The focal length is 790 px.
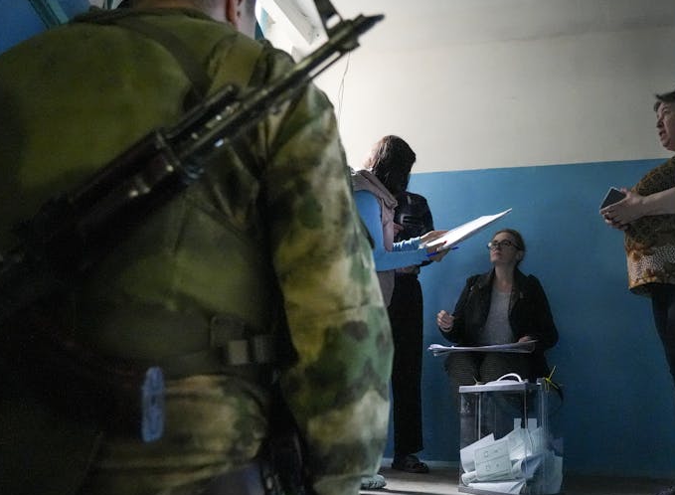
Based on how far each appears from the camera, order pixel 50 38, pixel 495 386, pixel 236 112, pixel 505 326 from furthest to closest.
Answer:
pixel 505 326, pixel 495 386, pixel 50 38, pixel 236 112

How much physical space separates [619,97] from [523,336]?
1.38m

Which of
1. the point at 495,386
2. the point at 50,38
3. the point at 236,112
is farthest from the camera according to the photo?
the point at 495,386

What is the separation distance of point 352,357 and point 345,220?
130 mm

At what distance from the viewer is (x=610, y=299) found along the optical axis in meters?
3.77

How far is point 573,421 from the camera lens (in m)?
3.71

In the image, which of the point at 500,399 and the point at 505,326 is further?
the point at 505,326

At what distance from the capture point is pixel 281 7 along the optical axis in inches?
149

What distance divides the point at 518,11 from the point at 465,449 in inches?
88.4

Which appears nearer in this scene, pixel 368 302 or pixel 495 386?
pixel 368 302

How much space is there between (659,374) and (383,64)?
2138 mm

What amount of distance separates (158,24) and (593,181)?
3.41m

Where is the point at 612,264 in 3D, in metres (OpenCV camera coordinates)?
(1.33, 0.08, 3.80)

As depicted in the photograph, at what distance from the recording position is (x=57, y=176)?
724 millimetres

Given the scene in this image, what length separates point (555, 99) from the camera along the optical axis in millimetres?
4003

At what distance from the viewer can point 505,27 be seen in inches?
159

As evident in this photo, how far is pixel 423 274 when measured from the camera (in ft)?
13.3

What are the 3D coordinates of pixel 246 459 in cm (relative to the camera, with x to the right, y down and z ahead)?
(-8, 19, 71)

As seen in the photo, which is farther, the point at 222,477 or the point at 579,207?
the point at 579,207

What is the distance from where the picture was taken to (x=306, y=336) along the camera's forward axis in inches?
28.2

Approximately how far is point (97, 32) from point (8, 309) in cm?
30

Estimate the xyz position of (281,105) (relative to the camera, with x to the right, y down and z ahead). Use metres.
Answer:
(-0.05, -0.12, 0.68)

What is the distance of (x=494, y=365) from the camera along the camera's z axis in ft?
10.6
